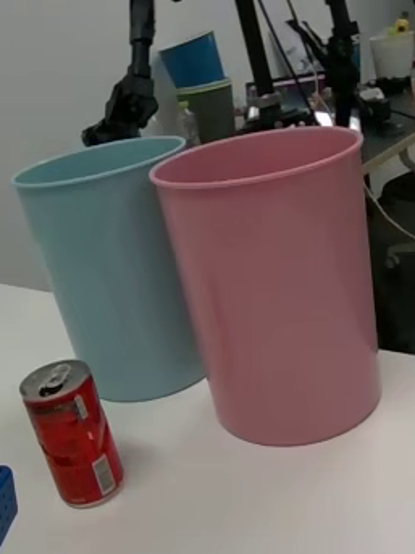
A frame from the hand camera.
Operator: What is the depth value of pixel (357, 330)?
Robot: 19.0 inches
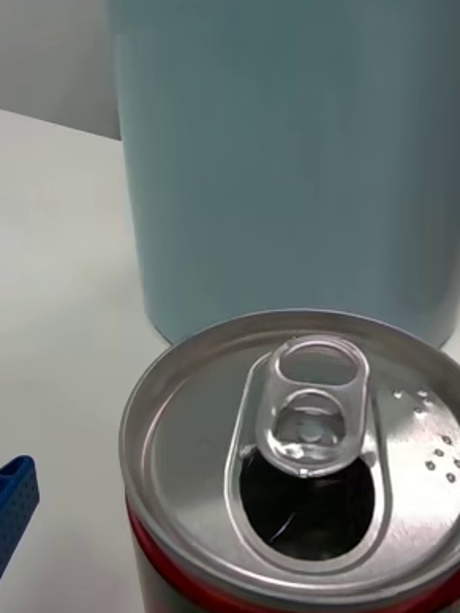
Operator: What is the depth value of pixel (233, 447)?
Robot: 3.3 inches
